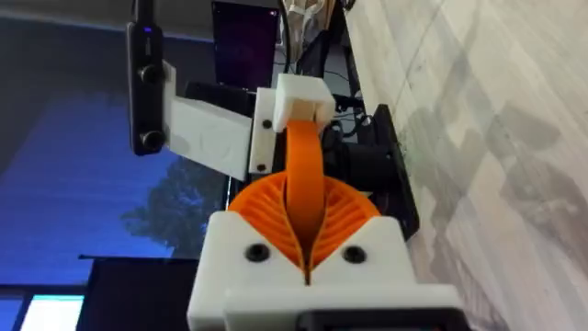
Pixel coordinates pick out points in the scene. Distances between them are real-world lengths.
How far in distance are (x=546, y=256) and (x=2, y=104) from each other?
10.455 feet

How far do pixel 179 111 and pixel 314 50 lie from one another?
65.4 cm

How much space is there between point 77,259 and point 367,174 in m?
2.206

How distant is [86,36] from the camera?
9.441 ft

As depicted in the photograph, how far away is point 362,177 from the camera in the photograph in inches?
16.65

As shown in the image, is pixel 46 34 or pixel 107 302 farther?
pixel 46 34

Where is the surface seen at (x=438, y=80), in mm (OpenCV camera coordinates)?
(151, -86, 362)

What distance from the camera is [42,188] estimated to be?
2.176m

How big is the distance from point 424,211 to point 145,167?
237.3 centimetres

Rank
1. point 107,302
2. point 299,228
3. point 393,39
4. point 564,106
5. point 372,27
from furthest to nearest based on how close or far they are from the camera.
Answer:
1. point 107,302
2. point 372,27
3. point 393,39
4. point 564,106
5. point 299,228

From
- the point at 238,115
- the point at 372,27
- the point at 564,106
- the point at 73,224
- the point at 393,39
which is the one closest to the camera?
the point at 564,106

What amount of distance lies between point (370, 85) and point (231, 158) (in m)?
0.339

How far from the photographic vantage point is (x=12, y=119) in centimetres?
236.3

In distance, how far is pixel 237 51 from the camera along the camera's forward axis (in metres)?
1.844

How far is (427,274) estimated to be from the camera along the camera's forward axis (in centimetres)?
35.7

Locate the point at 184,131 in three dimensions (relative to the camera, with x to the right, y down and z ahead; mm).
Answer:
(-108, -27, 318)

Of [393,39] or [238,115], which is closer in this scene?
[238,115]

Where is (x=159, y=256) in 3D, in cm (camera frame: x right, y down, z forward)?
(-87.7, 60.5, 212.7)

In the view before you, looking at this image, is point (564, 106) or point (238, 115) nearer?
point (564, 106)

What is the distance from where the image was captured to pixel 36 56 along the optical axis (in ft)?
8.728

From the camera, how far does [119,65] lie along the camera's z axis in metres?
2.802

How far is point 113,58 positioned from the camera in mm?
2825

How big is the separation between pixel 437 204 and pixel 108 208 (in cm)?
233.2
